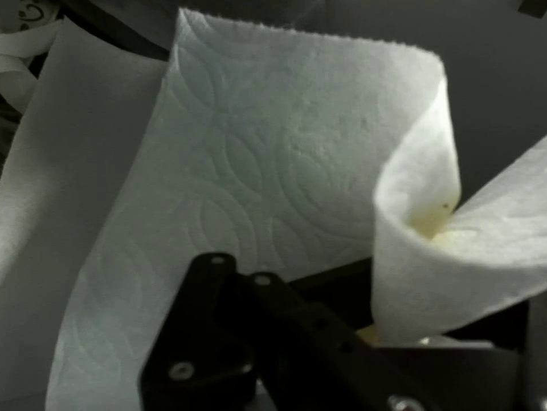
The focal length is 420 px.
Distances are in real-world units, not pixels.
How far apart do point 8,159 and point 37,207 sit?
0.038 m

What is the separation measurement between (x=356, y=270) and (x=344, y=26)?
24.1cm

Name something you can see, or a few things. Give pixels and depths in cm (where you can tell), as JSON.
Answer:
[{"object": "plain sheet", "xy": [76, 172], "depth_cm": 32.9}, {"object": "towel", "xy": [297, 154]}]

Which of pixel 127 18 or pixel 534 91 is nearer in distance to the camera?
pixel 534 91

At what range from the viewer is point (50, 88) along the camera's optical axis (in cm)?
31.3

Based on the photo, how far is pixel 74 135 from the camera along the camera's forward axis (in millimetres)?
327

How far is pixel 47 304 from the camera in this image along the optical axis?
0.313 meters

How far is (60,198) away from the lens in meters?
0.325

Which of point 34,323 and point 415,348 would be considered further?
point 34,323

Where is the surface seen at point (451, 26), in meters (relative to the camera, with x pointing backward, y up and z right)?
(-0.285, 0.125, 0.124)

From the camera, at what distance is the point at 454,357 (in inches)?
3.45

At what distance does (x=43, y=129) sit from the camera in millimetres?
317

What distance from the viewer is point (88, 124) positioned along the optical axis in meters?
0.329

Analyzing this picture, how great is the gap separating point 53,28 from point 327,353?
31.4cm

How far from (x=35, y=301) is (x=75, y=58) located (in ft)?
0.582

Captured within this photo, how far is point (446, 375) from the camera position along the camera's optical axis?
0.083 m

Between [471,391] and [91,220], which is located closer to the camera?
[471,391]

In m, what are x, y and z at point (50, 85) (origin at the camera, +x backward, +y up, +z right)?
(-0.312, 0.086, -0.159)
